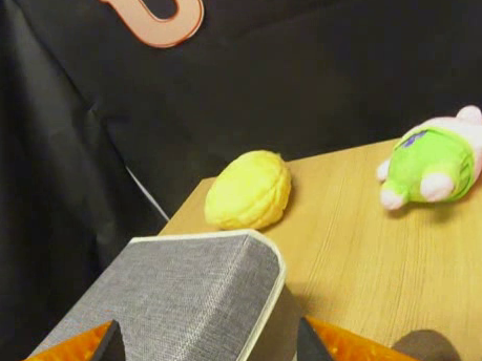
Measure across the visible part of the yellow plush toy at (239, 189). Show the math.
Real span ≈ 14.3 cm
Edge pixels: (209, 188), (291, 192)
Span in pixels = √((291 − 209)² + (192 − 188)²) = 82 px
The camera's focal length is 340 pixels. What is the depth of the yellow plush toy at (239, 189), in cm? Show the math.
Distance = focal length × real span ÷ span in pixels = 340 × 14.3 ÷ 82 = 59.3 cm
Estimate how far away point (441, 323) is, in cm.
26.3
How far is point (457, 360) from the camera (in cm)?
21.8
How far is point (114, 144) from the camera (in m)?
1.121
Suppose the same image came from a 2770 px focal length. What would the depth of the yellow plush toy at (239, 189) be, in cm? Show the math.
Distance = focal length × real span ÷ span in pixels = 2770 × 14.3 ÷ 82 = 483.1 cm
